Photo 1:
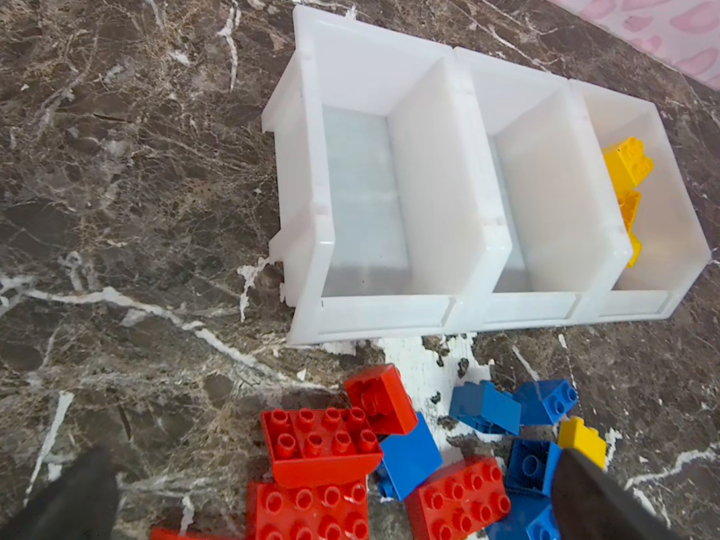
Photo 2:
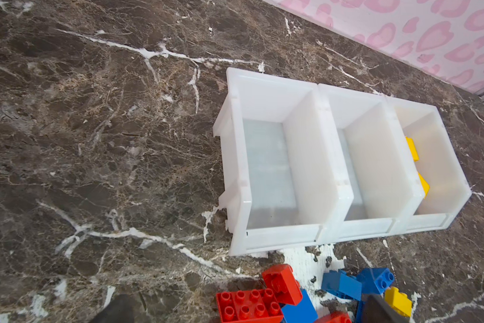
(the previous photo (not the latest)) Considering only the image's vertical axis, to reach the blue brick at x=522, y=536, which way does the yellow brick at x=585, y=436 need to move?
Down
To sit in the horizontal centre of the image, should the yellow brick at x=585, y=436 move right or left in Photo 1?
Left
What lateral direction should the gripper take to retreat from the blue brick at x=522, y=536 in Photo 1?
Left
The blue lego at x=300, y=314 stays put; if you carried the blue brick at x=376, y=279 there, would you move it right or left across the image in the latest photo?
Left
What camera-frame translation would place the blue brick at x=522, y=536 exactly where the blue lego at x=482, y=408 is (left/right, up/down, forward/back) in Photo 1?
Left: 0.7 inches, up: 2.6 inches, forward: 0.7 inches
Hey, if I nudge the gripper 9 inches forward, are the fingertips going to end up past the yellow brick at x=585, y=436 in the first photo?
Yes
